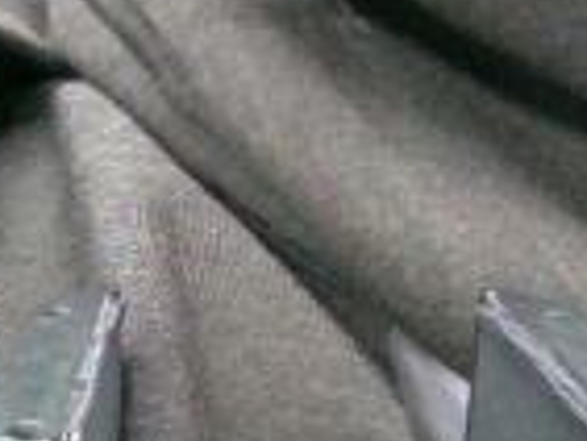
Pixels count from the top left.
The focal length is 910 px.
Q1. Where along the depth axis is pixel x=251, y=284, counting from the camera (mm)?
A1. Around 132 mm.

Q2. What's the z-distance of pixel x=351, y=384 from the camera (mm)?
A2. It's about 123 mm away.

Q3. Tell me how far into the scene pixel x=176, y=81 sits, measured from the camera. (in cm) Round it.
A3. It's roughly 16 cm from the lens.

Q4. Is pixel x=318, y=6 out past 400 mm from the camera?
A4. No

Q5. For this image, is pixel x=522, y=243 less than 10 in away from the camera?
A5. Yes

